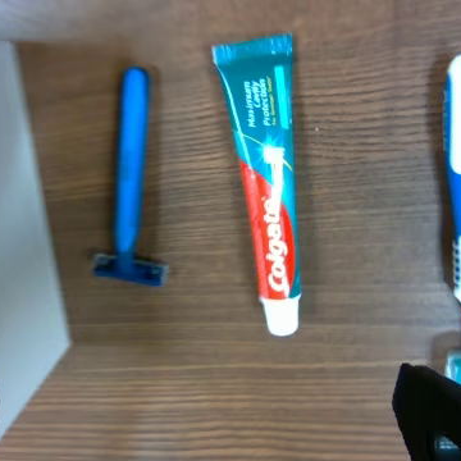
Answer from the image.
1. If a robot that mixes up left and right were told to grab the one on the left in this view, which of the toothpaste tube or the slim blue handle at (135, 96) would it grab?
the toothpaste tube
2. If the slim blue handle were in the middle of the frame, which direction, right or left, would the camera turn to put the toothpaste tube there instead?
right
